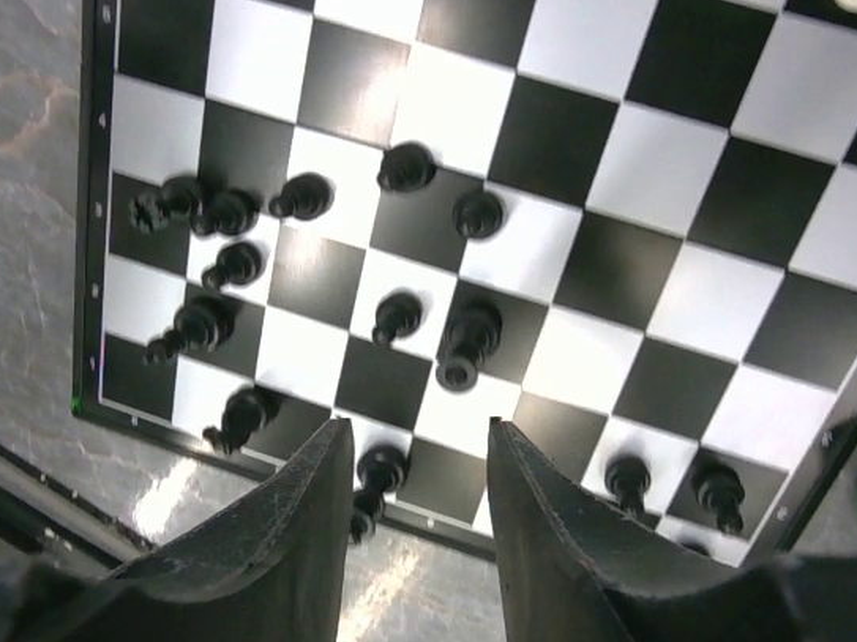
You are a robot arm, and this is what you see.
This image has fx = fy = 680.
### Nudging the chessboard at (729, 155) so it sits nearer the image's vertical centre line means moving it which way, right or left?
left

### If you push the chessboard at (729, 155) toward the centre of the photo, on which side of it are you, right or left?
right

